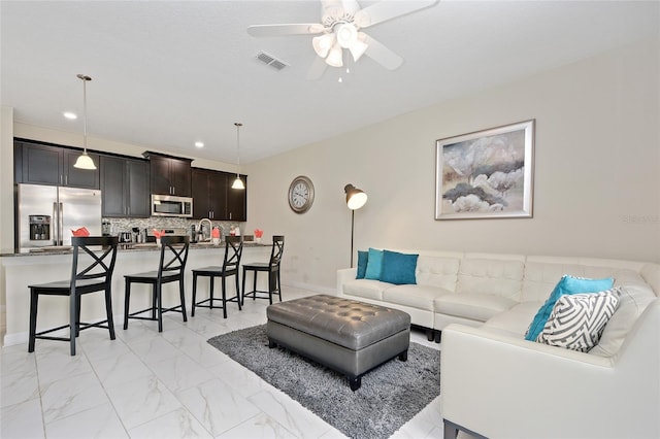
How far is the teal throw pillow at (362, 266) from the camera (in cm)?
385.9
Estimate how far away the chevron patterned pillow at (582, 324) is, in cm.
127.6
